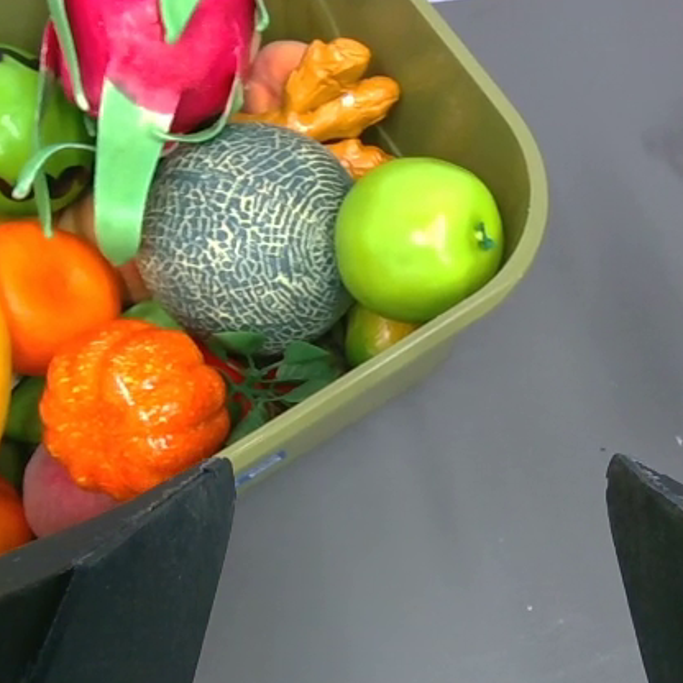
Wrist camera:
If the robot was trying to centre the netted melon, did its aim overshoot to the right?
yes
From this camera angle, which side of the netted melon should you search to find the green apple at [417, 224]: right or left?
right
